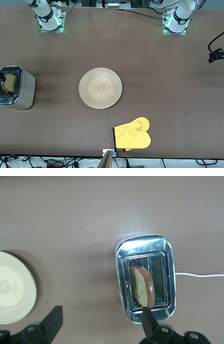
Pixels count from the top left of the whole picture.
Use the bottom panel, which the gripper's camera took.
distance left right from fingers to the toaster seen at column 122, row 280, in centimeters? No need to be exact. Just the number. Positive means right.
+4

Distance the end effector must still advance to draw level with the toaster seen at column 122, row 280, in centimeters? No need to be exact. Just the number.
21

